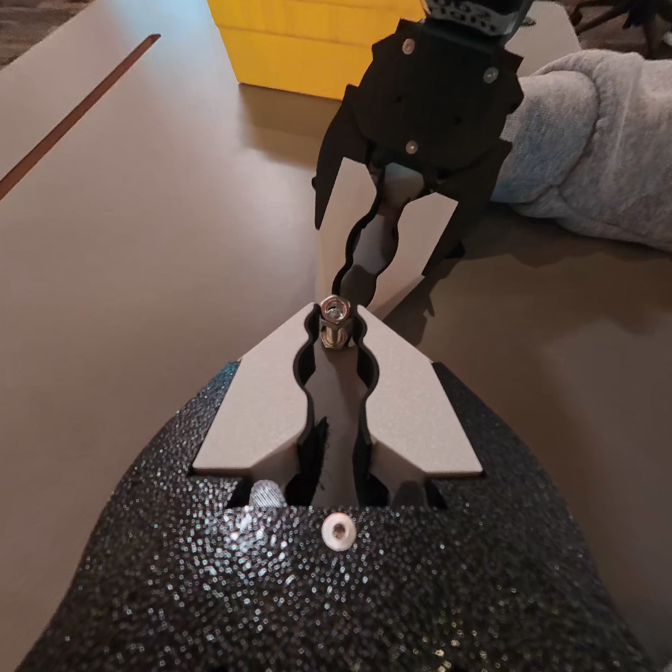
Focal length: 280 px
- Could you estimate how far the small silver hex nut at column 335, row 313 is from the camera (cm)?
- ~15.6 centimetres
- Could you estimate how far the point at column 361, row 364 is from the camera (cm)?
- ~10.8 centimetres
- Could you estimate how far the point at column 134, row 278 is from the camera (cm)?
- ~22.2 centimetres
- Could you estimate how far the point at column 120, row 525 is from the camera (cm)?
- ~5.4 centimetres
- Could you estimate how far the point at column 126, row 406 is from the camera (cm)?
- ~17.8 centimetres
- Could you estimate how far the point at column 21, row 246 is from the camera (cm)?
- ~24.1 centimetres
